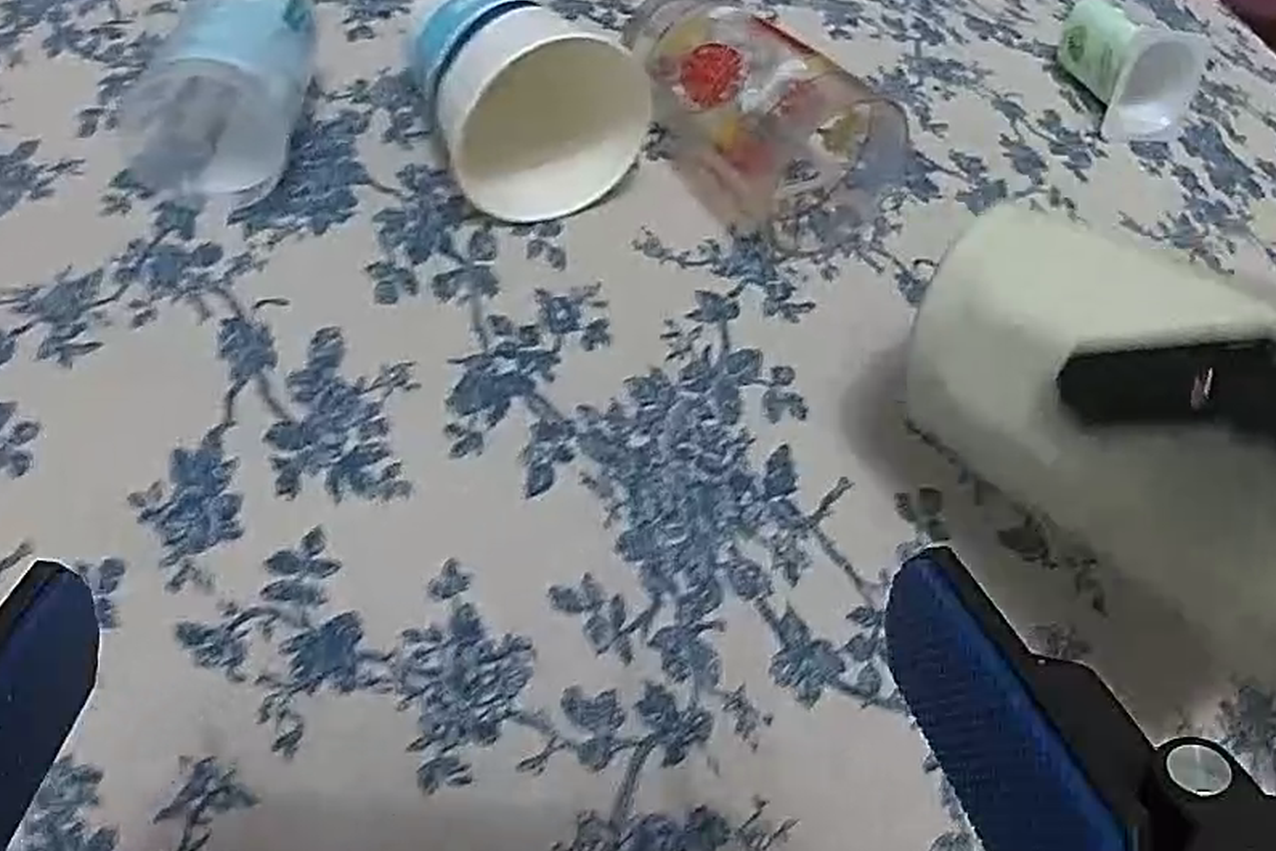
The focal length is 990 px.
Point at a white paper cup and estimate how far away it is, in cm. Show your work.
Position in the image: (536, 105)
Endpoints: (437, 126), (626, 50)
Size in pixels = √((626 - 437)² + (126 - 50)²) = 204 px
Real size ≈ 6.7 cm
Distance from the camera = focal length · real size / size in pixels = 990 · 6.7 / 204 = 32.5 cm
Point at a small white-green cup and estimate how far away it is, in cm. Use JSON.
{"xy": [1141, 68], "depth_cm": 40.6}
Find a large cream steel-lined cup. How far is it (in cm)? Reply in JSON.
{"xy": [1239, 540], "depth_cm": 16.1}
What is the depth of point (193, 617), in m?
0.232
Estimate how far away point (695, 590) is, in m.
0.249
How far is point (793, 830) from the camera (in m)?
0.202
